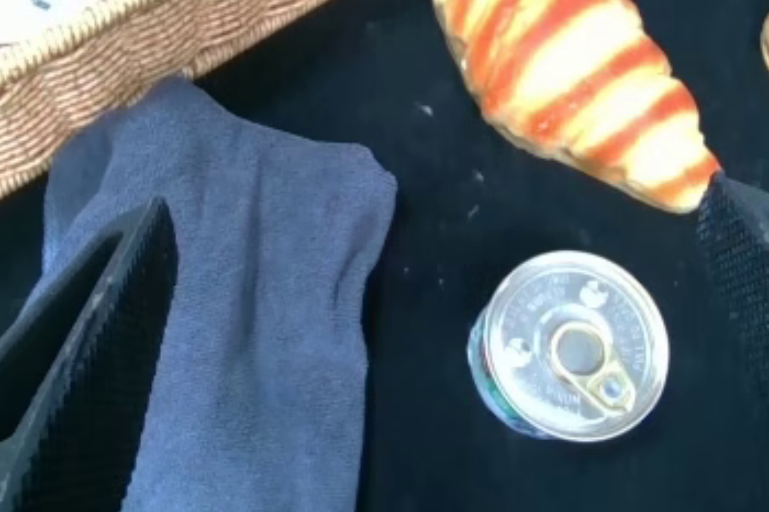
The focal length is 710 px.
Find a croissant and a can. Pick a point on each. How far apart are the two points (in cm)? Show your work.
Croissant: at (581, 95), depth ≈ 28.2 cm
Can: at (565, 346), depth ≈ 24.7 cm
Difference across the image ≈ 9.5 cm
Depth difference = 28.2 − 24.7 = 3.5 cm
Total distance = √(difference across the image² + depth difference²) = √(9.5² + 3.5²) = 10.1 cm
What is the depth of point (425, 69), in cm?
31.7
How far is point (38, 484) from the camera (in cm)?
7.3
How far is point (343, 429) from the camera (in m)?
0.251
